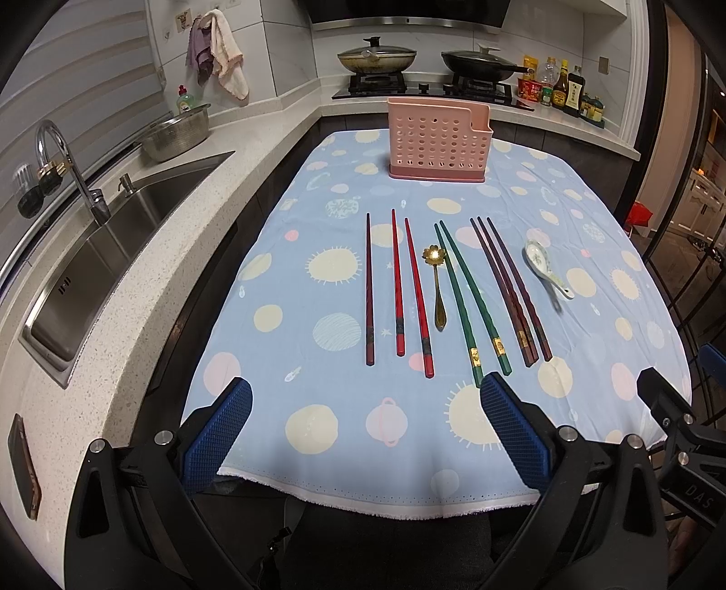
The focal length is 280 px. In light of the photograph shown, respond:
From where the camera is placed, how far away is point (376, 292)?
309 millimetres

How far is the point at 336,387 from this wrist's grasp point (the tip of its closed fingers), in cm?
12.2

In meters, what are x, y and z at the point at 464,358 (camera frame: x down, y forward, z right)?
(0.061, 0.249, 0.096)

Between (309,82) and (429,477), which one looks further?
(309,82)

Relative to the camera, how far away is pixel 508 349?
0.817ft

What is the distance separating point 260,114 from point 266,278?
2.571 feet

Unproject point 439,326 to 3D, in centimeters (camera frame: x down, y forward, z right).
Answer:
(3.2, 27.2, 7.6)

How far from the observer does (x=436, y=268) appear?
32.7 centimetres

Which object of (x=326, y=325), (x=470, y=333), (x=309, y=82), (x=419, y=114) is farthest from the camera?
(x=309, y=82)

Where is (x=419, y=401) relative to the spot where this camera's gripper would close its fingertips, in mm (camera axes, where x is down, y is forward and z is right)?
(58, 95, 49)

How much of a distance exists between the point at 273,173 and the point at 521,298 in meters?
0.517

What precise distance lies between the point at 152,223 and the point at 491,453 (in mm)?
887

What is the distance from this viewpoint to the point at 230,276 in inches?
14.90

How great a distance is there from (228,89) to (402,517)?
1.124 meters

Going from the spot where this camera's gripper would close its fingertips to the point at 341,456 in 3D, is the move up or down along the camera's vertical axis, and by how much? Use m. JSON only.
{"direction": "down", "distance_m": 0.096}

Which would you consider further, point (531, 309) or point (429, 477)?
point (531, 309)

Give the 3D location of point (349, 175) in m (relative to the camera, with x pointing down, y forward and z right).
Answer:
(-0.221, 0.486, -0.026)

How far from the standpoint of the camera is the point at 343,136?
62.6 centimetres

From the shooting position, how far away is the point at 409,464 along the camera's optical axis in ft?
0.625

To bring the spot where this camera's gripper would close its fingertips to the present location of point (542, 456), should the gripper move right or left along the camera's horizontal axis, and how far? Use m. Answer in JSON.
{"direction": "right", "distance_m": 0.051}

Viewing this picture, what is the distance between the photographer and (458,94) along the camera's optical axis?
2.649ft

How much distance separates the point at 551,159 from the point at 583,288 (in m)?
0.468

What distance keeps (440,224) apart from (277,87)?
31.28 inches

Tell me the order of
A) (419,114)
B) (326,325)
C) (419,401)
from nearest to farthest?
(419,401)
(326,325)
(419,114)

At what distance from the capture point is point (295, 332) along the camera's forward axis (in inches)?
11.10

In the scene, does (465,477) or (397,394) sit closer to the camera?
(465,477)

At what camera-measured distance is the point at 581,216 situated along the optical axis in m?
0.394
